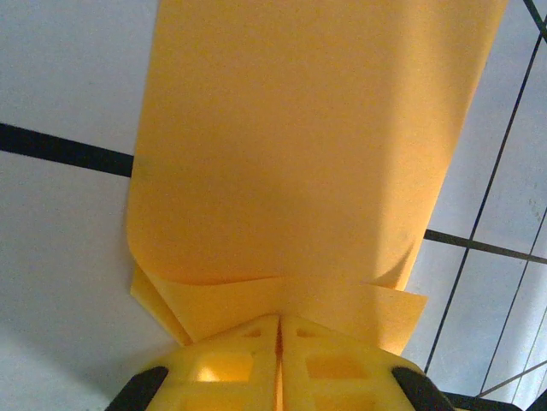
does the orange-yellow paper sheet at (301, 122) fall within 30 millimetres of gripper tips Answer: No.
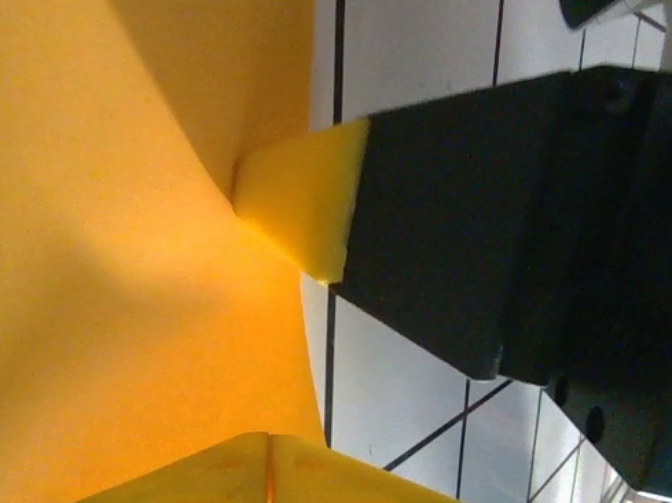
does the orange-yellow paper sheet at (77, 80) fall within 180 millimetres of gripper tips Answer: Yes.
